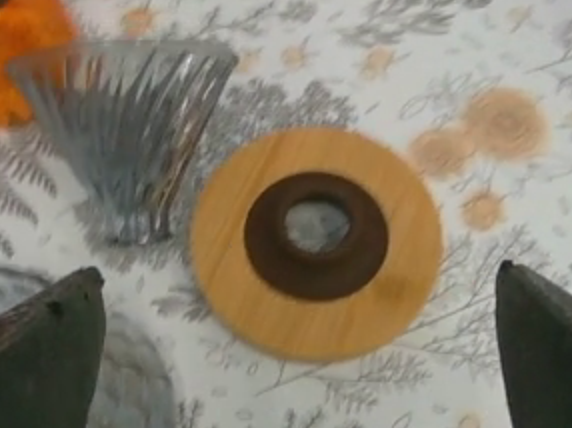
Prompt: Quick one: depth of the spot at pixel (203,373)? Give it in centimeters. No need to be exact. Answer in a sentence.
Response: The distance between the lens and the spot at pixel (203,373) is 36 cm.

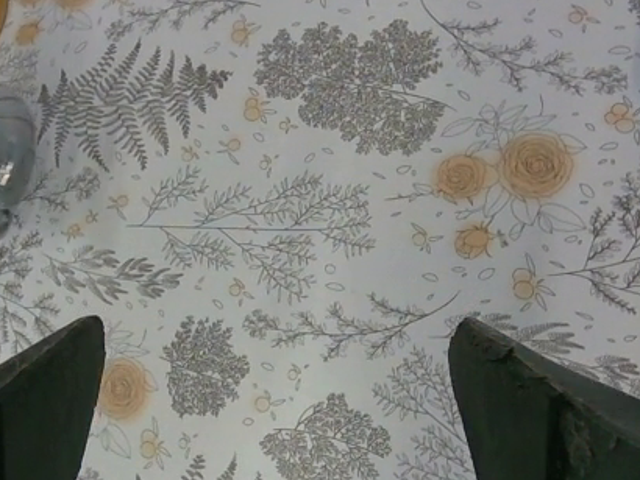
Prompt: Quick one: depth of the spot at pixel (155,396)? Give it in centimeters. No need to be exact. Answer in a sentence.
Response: The distance between the lens and the spot at pixel (155,396) is 38 cm.

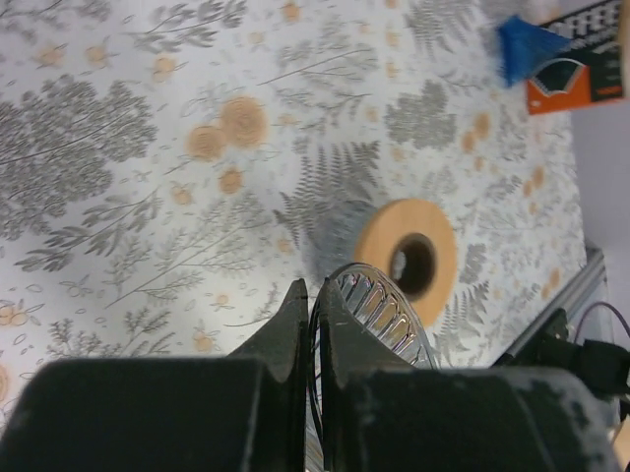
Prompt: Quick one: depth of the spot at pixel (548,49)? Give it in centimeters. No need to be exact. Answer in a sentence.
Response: The distance between the lens and the spot at pixel (548,49) is 55 cm.

